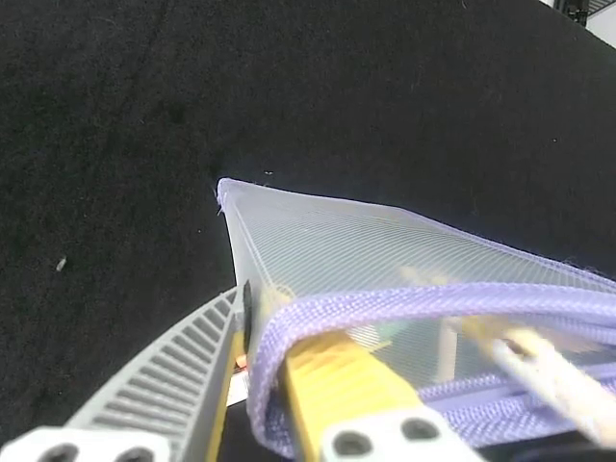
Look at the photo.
[INFO] distance between the spot at pixel (400, 382) and the spot at pixel (204, 196) (millimeters): 219
[INFO] shallower of the spot at pixel (471, 423) and the spot at pixel (204, 196): spot at pixel (471, 423)
[INFO] camera range to the spot at pixel (305, 32) (millimeters): 310
